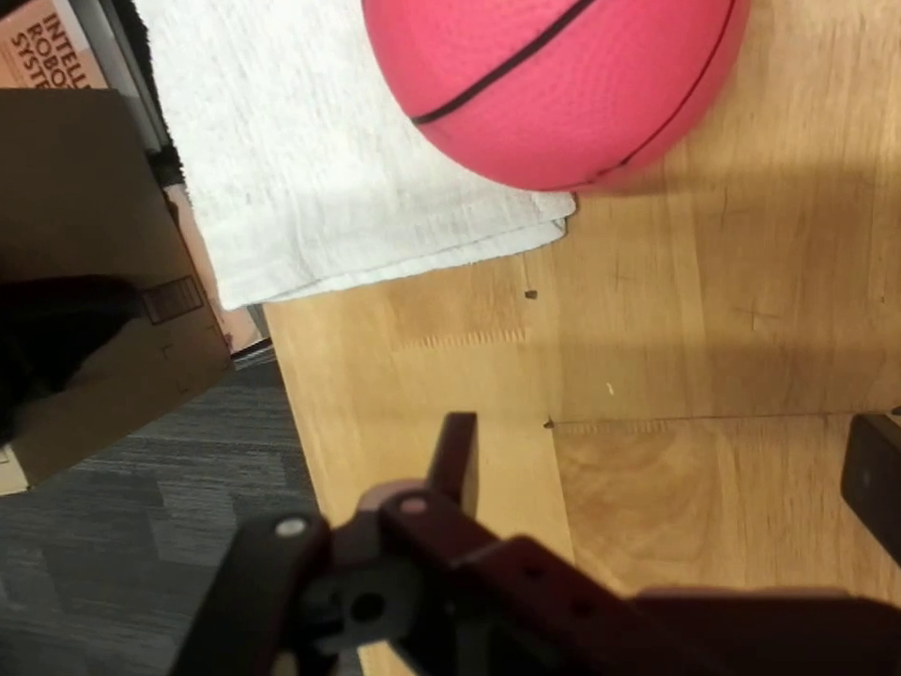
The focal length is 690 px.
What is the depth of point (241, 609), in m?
0.090
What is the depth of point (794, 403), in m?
0.296
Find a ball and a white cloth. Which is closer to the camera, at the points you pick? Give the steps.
Ball: at (554, 90), depth ≈ 17.6 cm
White cloth: at (337, 207), depth ≈ 32.2 cm
Depths: 17.6 < 32.2
Closer to the camera: ball
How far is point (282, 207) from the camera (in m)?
0.331
